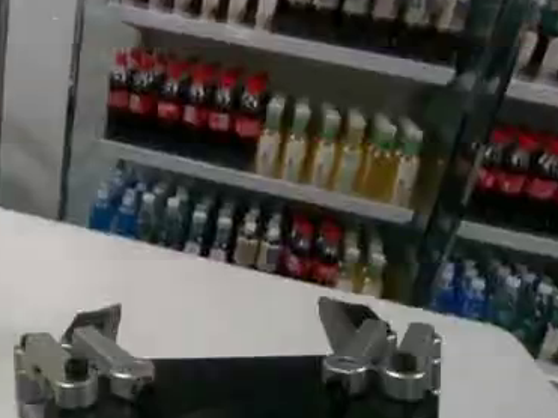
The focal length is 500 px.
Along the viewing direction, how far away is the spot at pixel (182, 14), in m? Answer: 1.268 m
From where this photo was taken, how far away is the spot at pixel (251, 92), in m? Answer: 1.312 m
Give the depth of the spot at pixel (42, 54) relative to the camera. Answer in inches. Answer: 72.5 in
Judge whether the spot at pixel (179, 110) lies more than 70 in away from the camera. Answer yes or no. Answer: no
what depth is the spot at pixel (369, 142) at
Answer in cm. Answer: 133.9 cm
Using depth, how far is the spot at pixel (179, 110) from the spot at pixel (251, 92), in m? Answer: 0.198 m
